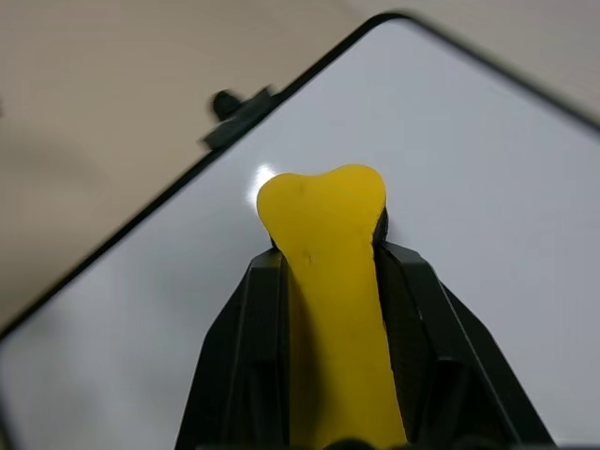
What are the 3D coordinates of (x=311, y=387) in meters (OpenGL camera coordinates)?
(0.004, -0.039, -0.087)

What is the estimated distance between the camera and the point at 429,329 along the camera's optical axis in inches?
2.56

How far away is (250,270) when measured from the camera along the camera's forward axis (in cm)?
8.5

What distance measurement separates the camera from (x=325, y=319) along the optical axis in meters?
0.089

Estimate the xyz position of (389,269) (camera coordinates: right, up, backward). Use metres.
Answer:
(0.022, -0.011, -0.087)

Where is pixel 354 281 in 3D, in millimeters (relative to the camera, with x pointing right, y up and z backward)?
(14, -14, -90)

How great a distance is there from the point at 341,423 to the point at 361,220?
4.9 centimetres

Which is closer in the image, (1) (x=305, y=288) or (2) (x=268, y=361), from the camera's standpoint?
(2) (x=268, y=361)

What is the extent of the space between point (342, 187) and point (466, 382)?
54 millimetres

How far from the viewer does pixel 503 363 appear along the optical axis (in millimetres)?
64

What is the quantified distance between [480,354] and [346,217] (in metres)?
0.044

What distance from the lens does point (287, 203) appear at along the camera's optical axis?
98 millimetres

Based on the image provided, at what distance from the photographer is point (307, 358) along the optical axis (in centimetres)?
8.8

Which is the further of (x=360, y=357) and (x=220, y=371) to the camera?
(x=360, y=357)

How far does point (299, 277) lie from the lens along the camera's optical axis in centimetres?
9.2

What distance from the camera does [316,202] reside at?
97 mm

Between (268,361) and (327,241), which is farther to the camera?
(327,241)

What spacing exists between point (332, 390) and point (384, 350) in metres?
0.016

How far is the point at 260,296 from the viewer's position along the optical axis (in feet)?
0.241
